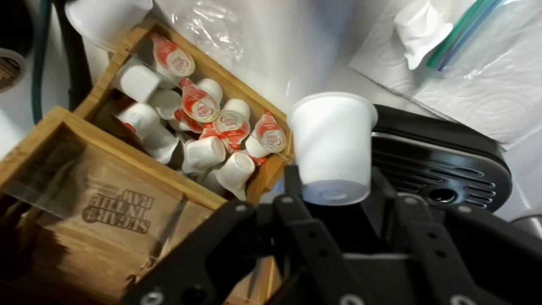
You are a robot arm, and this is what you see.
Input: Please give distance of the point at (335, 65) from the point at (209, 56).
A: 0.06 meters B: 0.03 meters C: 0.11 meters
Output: C
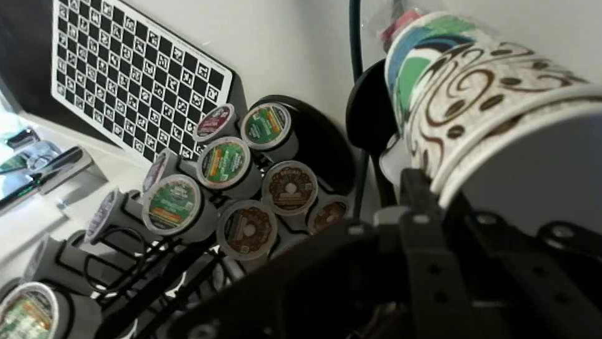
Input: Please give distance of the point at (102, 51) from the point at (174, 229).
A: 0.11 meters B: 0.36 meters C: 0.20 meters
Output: B
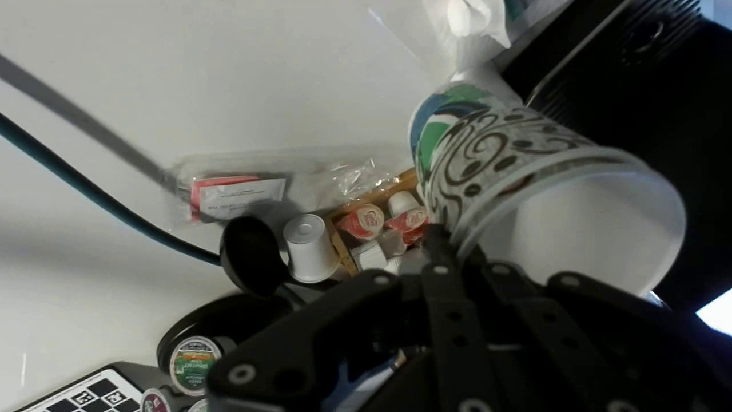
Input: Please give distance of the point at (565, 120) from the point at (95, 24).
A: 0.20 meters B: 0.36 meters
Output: B
